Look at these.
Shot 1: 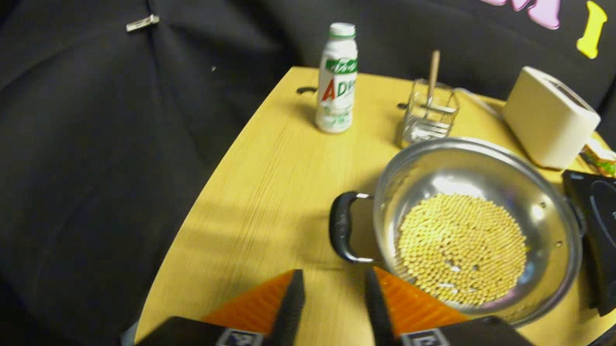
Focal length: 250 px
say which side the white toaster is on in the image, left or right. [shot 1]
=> right
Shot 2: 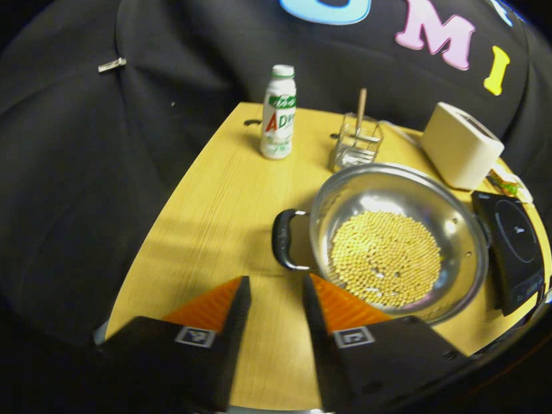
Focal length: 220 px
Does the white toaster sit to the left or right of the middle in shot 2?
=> right
